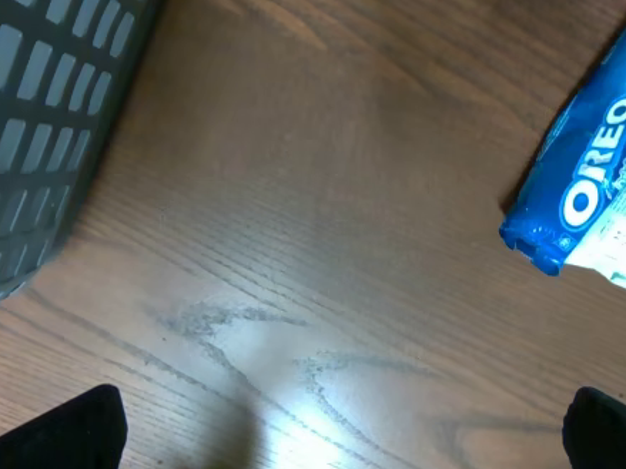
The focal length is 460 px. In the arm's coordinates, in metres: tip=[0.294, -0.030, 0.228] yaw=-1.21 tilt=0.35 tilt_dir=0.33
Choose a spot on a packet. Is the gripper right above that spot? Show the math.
Packet: pixel (589, 154)
Where the gripper would land: (334, 260)
Error right in the picture ≈ 0.160 m
Error up in the picture ≈ 0.074 m
Picture right, in the arm's axes = (cos(yaw), sin(yaw)) = (cos(-1.21), sin(-1.21)) = (0.353, -0.936)
Picture up, in the arm's axes = (-sin(yaw), cos(yaw)) = (0.936, 0.353)
Move = error right × picture right + error up × picture up = 0.160 × (0.353, -0.936) + 0.074 × (0.936, 0.353) = (0.126, -0.124) m
New position = tip + move = (0.294, -0.030) + (0.126, -0.124) = (0.420, -0.154) m
Length of the move = √(0.126² + (-0.124)²) = 0.177 m
Lined up (within 0.02 m)? 0.177 ≥ 0.02, so no
